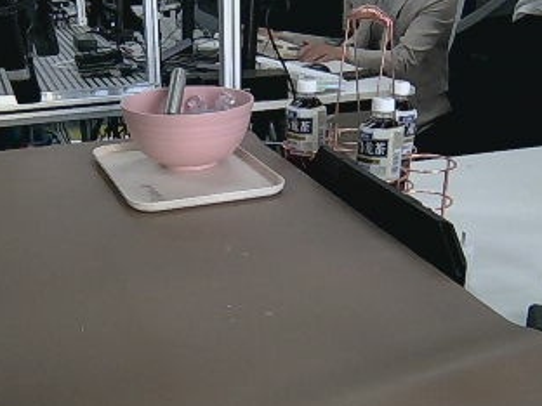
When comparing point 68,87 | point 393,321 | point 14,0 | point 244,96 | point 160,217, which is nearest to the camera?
point 14,0

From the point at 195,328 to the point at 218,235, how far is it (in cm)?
23.3

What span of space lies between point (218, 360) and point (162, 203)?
1.271 ft

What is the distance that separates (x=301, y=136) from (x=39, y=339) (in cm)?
63.6

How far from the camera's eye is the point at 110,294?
0.804m

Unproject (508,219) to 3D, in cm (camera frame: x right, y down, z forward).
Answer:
(36.9, 2.7, 128.5)

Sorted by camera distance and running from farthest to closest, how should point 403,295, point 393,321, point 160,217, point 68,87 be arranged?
point 68,87
point 160,217
point 403,295
point 393,321

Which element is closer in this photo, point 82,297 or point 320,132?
point 82,297

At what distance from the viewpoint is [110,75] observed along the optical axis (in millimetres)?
2074

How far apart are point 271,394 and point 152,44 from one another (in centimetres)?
144.9

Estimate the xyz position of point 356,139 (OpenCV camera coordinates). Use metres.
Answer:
(0.128, -0.094, 1.224)

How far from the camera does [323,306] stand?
0.779m

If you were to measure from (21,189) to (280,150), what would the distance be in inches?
17.13

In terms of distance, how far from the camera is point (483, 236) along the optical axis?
1.216 meters

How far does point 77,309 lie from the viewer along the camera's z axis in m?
0.771

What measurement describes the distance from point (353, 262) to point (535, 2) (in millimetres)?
1741

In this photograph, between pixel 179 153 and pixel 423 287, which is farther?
pixel 179 153

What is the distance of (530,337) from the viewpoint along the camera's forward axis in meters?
0.696

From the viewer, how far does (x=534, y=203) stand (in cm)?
134.5

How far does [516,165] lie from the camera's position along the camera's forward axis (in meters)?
1.557

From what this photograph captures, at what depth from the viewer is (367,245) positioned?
920 millimetres

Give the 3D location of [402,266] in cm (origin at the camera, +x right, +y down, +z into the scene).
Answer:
(14.0, 6.8, 86.7)

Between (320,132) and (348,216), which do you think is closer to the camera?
(348,216)
